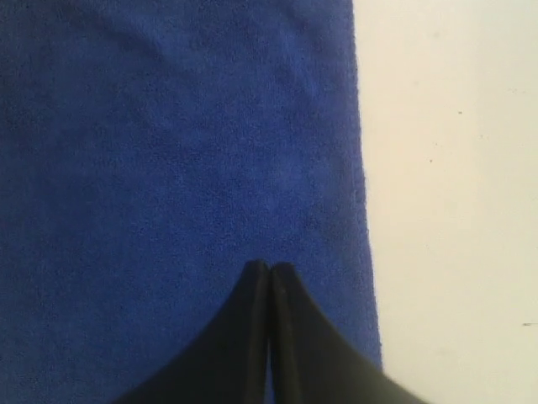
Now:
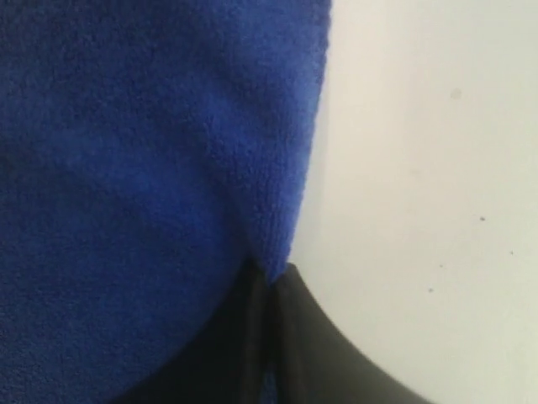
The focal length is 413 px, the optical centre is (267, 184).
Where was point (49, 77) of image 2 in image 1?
[207, 22]
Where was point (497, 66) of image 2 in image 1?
[458, 21]
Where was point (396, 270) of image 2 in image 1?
[404, 148]
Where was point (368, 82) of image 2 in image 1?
[384, 29]
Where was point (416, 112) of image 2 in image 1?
[412, 47]
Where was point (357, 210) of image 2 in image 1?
[379, 108]
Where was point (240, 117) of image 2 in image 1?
[311, 46]
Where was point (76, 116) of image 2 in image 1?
[219, 44]
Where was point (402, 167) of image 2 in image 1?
[405, 80]
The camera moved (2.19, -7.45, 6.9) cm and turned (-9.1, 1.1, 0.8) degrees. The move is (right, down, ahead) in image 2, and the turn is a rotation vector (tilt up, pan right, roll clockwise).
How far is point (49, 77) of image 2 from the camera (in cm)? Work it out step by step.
Same point in image 1: (207, 22)
Lens distortion: small
Corrected for the turn = (207, 22) rotated by (9.1, -1.1, -0.8) degrees = (191, -59)
Disparity in x = 191 - 49 = 142 px
Pixels from centre = 191 - 267 = -76 px
Depth = (focal length × move right - pixels from centre × move ahead) / disparity = (413 × 2.19 - (-76) × 6.9) / 142 = (904.47 - (-524.4)) / 142 = 1428.87 / 142 = 10.1 cm
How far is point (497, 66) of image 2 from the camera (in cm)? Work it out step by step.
Same point in image 1: (458, 21)
Lens distortion: small
Corrected for the turn = (458, 21) rotated by (9.1, -1.1, -0.8) degrees = (461, -62)
Disparity in y = -62 - 66 = -128 px
Pixels from centre = -62 - 184 = -246 px
Depth = (focal length × move down - pixels from centre × move ahead) / disparity = (413 × (-7.45) - (-246) × 6.9) / (-128) = (-3076.85 - (-1697.4)) / (-128) = -1379.45 / (-128) = 10.8 cm
